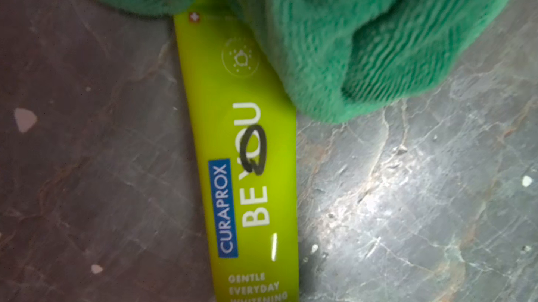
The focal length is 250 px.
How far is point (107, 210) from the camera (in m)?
0.106
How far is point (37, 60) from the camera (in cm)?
9.7
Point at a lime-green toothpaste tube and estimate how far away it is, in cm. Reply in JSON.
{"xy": [250, 194], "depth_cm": 8.8}
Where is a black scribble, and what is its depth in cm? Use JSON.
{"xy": [256, 149], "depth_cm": 8.7}
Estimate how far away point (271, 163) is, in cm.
8.8
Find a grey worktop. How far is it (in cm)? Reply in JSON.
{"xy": [464, 207], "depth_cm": 11.5}
